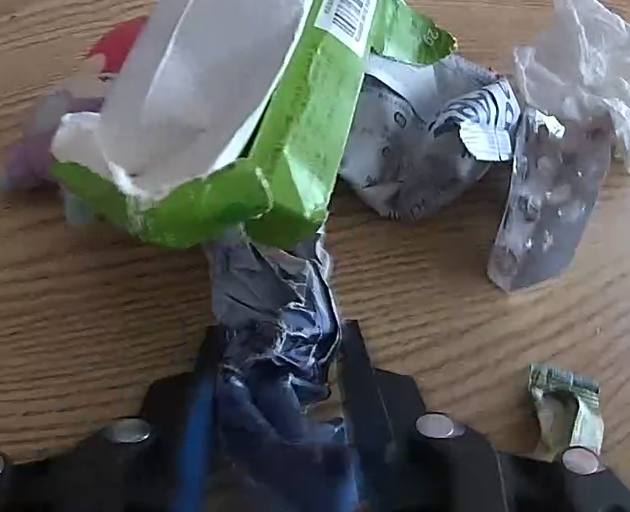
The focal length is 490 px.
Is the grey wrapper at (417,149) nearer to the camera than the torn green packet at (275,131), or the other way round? the torn green packet
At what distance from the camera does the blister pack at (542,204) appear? 14.6 centimeters
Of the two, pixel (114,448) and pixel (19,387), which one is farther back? pixel (19,387)
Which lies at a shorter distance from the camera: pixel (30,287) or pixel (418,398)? pixel (418,398)
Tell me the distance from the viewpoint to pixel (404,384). 9.9 centimeters
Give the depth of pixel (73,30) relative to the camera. 20.2 centimeters
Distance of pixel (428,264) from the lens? 16.0 centimeters
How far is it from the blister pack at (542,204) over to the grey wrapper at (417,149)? 4.7 centimeters
